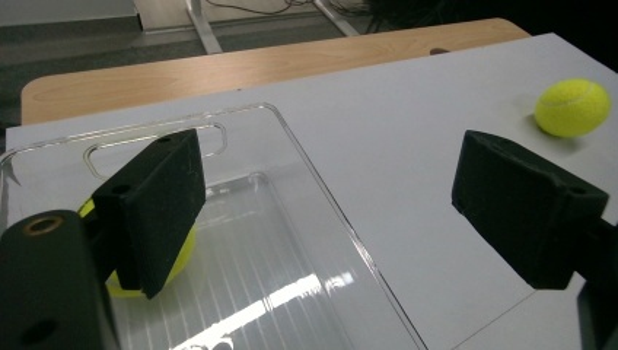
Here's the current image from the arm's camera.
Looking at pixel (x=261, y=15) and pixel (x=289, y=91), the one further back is pixel (x=261, y=15).
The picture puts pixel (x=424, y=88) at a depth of 39.6 cm.
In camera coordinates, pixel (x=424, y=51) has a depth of 50.2 cm.
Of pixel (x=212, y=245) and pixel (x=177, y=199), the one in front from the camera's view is pixel (x=177, y=199).
